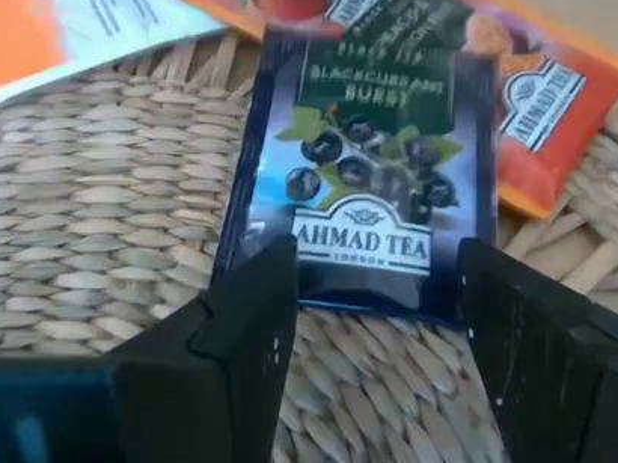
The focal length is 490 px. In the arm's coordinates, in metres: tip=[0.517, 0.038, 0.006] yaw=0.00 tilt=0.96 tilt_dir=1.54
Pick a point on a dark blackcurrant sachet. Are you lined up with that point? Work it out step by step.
Dark blackcurrant sachet: pixel (370, 178)
Going straight down, the gripper lands at: (379, 277)
Gap right in the image ≈ -0.001 m
Gap up in the image ≈ 0.025 m
Image right, in the arm's axes = (cos(yaw), sin(yaw)) = (cos(0.00), sin(0.00)) = (1.000, 0.000)
Image up, in the arm's axes = (-sin(yaw), cos(yaw)) = (0.000, 1.000)
Move = gap right × image right + gap up × image up = -0.001 × (1.000, 0.000) + 0.025 × (0.000, 1.000) = (-0.001, 0.025) m
Target = tip + move = (0.517, 0.038) + (-0.001, 0.025) = (0.516, 0.063) m
Distance to move = √((-0.001)² + 0.025²) = 0.025 m
Lined up (within 0.02 m)? 0.025 ≥ 0.02, so no
